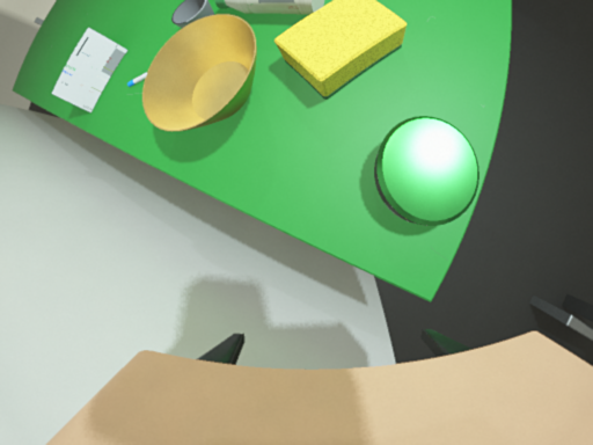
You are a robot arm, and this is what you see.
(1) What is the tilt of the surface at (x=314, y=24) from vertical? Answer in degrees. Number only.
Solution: 90
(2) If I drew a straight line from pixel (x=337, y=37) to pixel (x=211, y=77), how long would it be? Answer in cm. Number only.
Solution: 14
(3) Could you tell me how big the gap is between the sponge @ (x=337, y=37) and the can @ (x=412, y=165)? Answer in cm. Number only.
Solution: 6
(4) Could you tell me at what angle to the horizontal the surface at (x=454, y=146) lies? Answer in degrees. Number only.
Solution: 0
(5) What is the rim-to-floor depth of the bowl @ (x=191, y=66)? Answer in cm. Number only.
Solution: 5
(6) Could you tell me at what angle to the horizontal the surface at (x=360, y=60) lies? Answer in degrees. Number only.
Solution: 89
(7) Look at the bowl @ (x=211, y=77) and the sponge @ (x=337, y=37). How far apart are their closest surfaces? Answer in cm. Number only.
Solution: 2
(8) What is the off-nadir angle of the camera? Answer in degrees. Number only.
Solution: 13
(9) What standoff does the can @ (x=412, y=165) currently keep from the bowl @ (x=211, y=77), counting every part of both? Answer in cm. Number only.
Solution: 11
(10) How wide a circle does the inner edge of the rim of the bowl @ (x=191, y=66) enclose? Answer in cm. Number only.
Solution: 12
